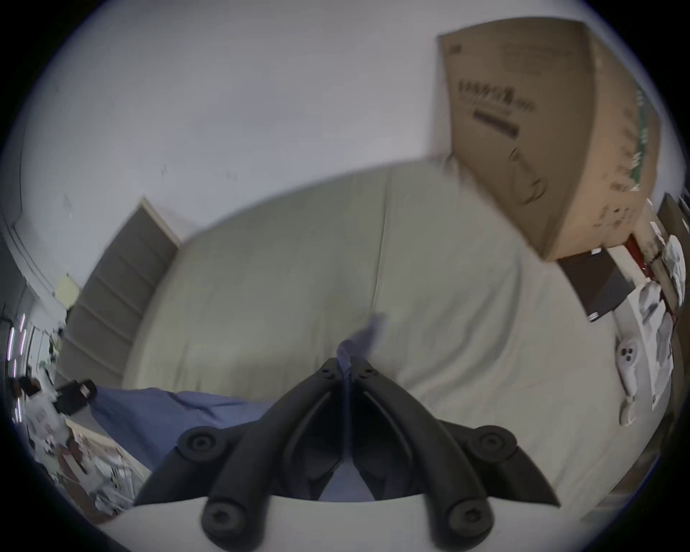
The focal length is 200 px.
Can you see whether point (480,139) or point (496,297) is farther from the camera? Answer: point (480,139)
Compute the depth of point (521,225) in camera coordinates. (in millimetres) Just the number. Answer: 365
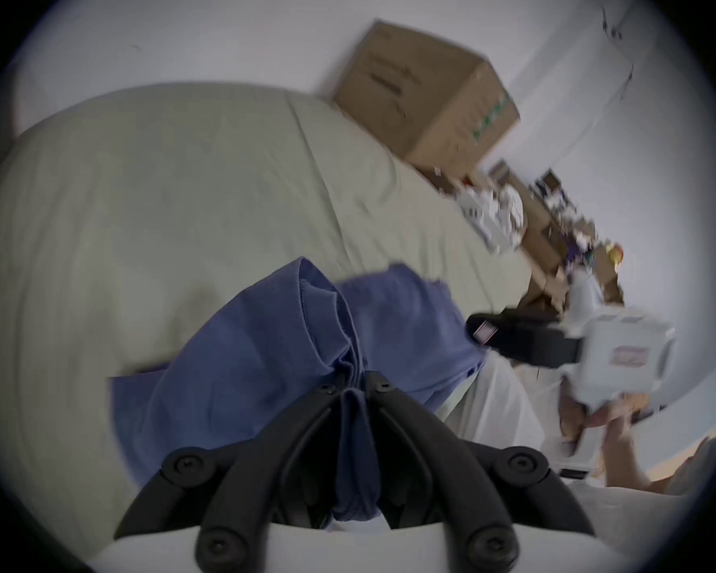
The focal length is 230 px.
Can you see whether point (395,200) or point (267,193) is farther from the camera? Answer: point (395,200)
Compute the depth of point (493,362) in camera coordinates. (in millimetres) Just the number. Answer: 351
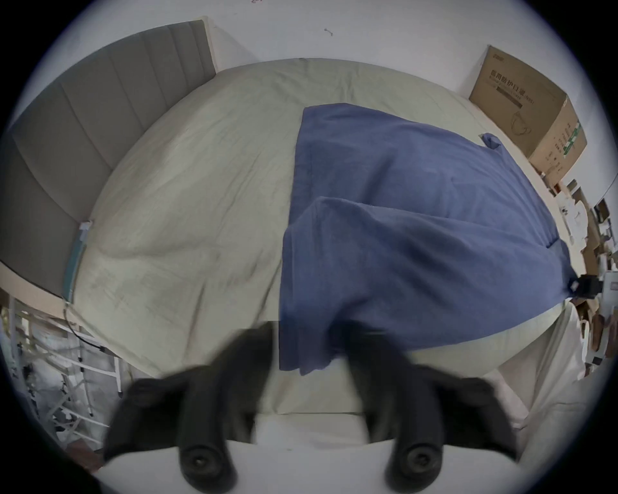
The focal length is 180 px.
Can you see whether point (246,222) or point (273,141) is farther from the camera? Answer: point (273,141)
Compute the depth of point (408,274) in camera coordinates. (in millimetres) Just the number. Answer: 155
